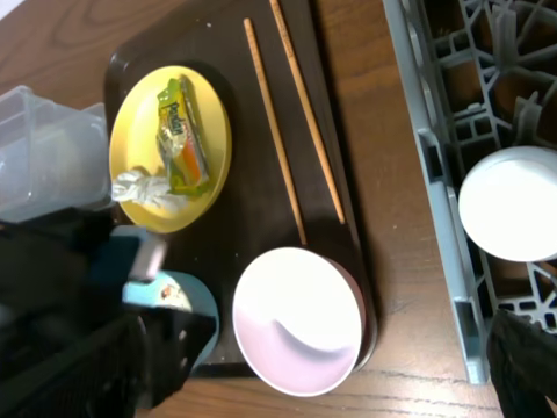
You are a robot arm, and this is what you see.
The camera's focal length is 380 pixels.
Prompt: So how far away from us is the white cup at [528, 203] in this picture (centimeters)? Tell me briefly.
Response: In camera coordinates, the white cup at [528, 203] has a depth of 18.0 centimeters.

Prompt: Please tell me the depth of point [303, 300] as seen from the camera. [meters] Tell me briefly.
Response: The camera sees point [303, 300] at a depth of 0.340 meters.

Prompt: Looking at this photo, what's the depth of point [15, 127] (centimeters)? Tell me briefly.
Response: Relative to the camera, point [15, 127] sits at a depth of 53.7 centimeters.

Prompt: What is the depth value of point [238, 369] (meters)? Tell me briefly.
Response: From the viewpoint of this photo, point [238, 369] is 0.390 meters away.

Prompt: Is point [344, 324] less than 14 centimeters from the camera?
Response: nope

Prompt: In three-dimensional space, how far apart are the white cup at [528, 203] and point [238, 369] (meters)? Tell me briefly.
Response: As the crow flies, the white cup at [528, 203] to point [238, 369] is 0.316 meters.

